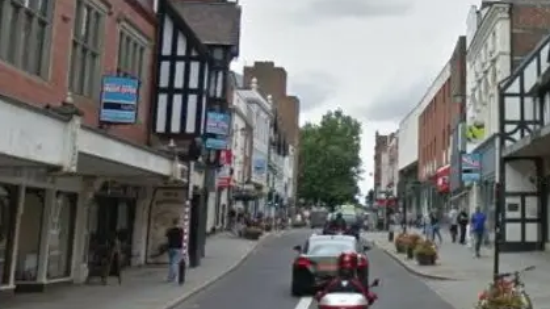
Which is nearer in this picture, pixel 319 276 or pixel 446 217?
pixel 319 276

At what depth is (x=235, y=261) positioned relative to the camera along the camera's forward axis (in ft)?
91.1

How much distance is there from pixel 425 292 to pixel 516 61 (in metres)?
21.9

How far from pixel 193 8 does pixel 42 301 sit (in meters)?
16.6

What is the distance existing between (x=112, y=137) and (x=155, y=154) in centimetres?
354

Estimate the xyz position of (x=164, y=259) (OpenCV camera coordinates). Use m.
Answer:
(-3.99, 3.81, 25.86)

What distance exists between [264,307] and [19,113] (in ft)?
22.9

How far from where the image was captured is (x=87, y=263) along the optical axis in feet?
66.9

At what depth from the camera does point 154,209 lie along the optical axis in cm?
2540

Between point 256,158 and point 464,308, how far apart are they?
4819cm

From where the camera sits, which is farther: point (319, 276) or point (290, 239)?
point (290, 239)

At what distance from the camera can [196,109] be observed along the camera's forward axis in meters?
24.0

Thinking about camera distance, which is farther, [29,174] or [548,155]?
[548,155]

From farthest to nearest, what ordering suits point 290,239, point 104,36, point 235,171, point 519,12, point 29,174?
point 235,171
point 290,239
point 519,12
point 104,36
point 29,174

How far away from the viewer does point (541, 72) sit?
2980 cm

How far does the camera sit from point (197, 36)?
86.5 ft

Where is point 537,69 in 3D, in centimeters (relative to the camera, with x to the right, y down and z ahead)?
(1142, -372, 3019)

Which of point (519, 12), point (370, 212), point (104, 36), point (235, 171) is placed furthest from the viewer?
point (370, 212)

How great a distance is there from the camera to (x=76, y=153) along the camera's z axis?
13.0 m

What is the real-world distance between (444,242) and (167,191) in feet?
62.0

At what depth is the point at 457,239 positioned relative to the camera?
39.3m

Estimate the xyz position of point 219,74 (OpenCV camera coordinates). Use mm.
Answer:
(-2096, -3060, 27313)

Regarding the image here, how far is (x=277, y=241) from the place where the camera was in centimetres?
4281
